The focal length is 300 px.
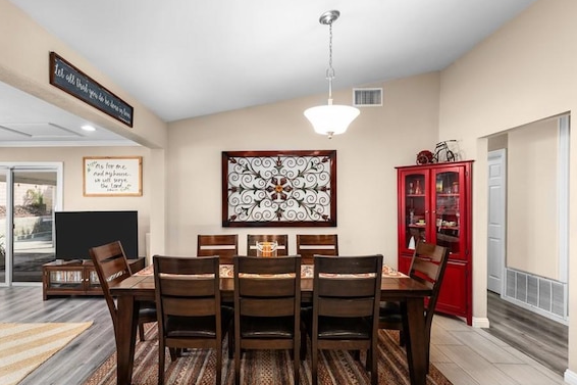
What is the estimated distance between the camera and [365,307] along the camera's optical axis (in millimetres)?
2040

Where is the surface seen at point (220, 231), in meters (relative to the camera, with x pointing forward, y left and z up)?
(4.16, 0.95, -0.54)

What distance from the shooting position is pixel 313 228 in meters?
4.18

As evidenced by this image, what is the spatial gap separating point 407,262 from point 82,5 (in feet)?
13.1

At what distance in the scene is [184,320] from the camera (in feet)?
7.22

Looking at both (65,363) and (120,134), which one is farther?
(120,134)

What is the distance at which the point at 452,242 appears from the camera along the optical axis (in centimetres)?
363

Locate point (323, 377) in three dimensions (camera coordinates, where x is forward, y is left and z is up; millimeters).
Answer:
(2326, -271, -1443)

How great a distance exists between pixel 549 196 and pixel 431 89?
1918 mm

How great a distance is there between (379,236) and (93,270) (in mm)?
4024

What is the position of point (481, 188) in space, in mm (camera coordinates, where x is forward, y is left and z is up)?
(3460, -2141, 39)

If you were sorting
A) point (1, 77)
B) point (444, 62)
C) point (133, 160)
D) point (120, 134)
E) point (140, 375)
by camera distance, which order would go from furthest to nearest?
point (133, 160), point (444, 62), point (120, 134), point (140, 375), point (1, 77)

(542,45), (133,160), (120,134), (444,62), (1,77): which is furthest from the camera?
(133,160)

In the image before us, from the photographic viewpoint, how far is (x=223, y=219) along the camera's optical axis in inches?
163

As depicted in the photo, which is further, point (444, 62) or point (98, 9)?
point (444, 62)

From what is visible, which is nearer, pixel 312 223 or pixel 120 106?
pixel 120 106

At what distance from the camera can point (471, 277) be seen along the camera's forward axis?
345 centimetres

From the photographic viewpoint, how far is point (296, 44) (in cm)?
270

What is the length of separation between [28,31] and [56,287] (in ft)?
12.2

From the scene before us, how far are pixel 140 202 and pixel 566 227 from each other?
5639mm

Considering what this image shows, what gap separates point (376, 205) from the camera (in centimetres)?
419

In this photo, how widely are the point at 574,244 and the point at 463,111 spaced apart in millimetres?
1906

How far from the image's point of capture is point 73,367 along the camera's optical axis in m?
2.40
